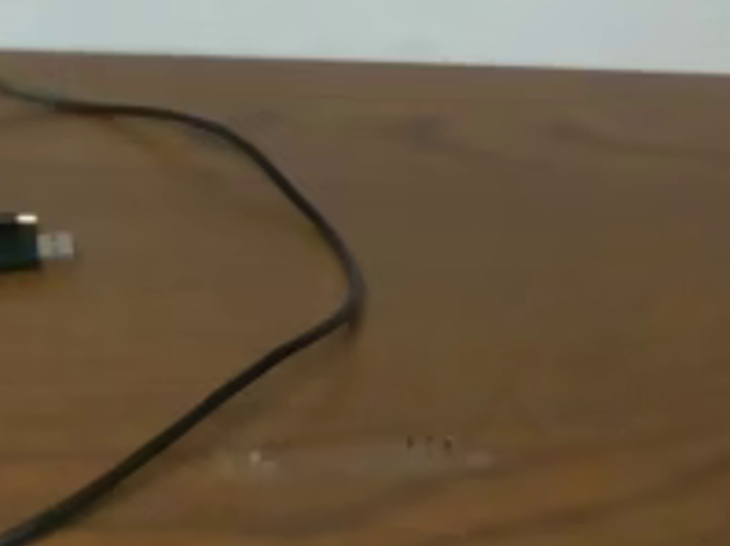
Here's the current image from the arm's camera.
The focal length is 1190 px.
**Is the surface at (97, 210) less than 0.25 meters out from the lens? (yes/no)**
No

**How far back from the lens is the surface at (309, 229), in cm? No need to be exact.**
Somewhere near 48 centimeters.

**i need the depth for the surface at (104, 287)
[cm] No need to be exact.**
44 centimeters, roughly.

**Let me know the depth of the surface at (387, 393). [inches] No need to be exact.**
Looks like 15 inches.

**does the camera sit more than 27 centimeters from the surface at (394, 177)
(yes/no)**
Yes

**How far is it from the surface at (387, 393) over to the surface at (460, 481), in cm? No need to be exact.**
About 5 centimeters.

